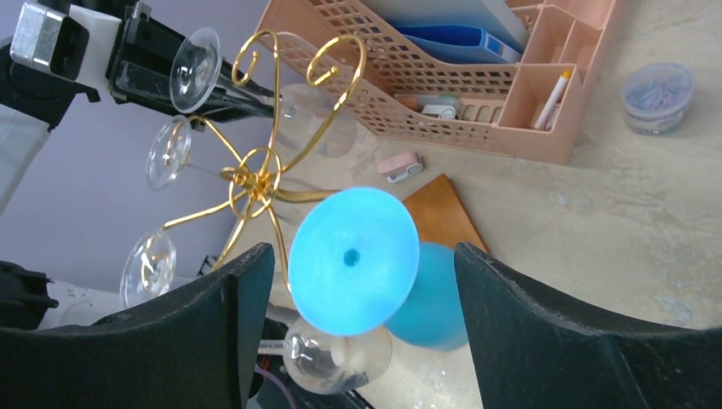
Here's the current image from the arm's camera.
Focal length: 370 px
Only counting the approach direction, the peach perforated organizer at 482,129 is forward of the fingertip plane by 28.3 centimeters.
The small jar at 657,89 sits 37.6 centimeters from the camera.
The peach perforated organizer at 482,129 is positioned to the gripper's right.
